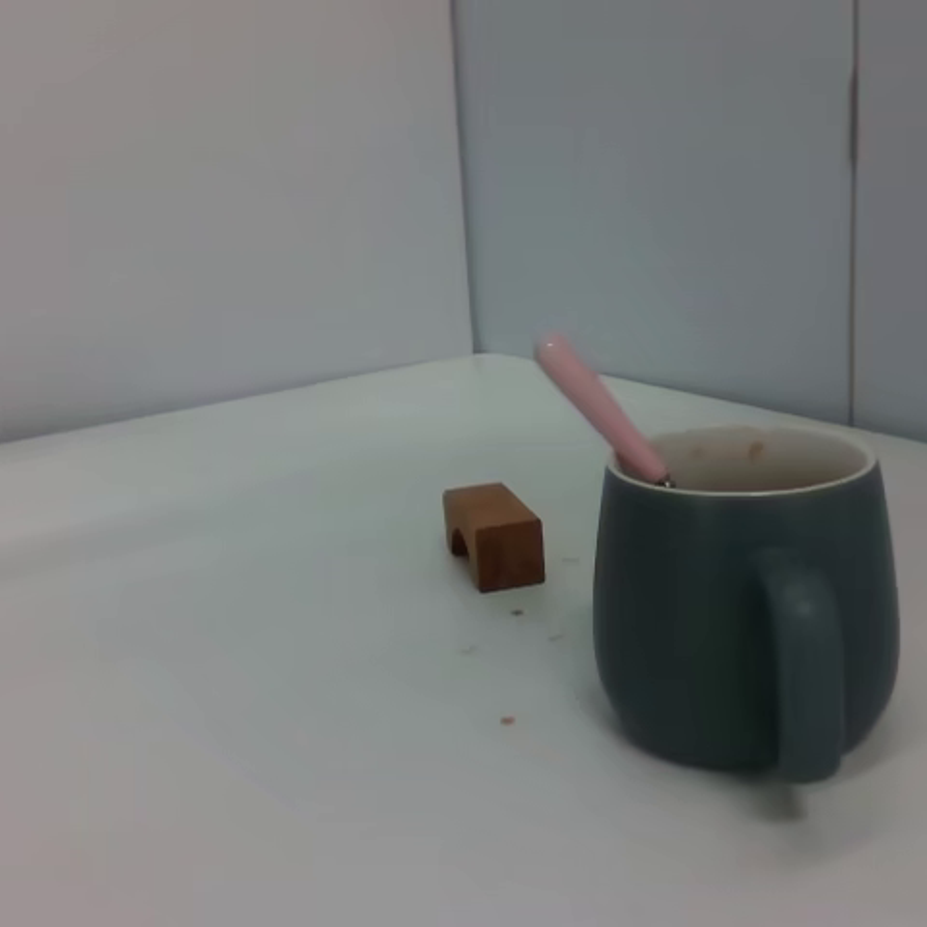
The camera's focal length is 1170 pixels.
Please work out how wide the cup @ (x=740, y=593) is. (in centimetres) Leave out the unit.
8.5
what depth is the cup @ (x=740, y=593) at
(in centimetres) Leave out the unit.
31.4
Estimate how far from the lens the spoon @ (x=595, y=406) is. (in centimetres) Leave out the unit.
36.2
